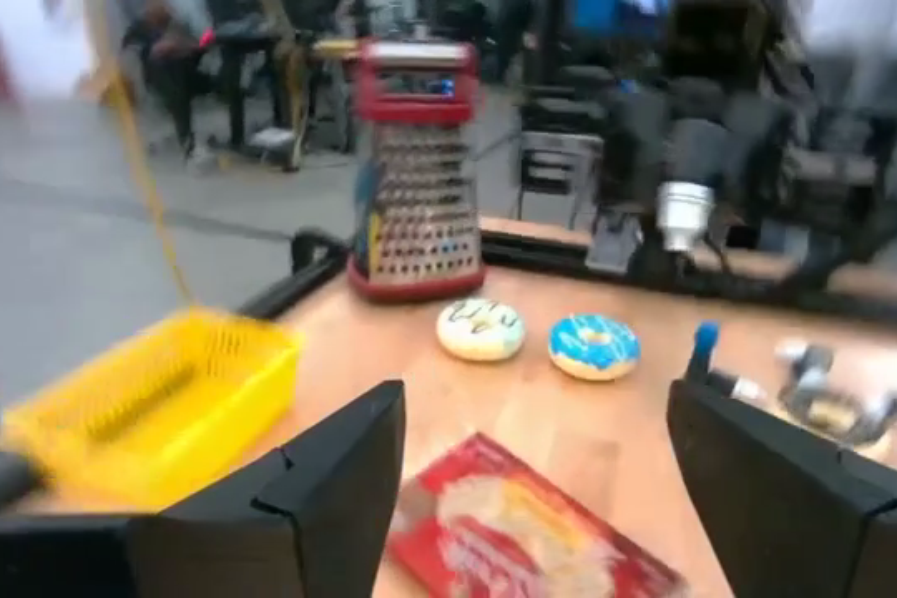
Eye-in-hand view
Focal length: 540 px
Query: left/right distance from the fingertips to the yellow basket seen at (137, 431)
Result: left 25.7 centimeters
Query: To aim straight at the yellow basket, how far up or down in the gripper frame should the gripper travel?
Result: down 15.7 centimeters
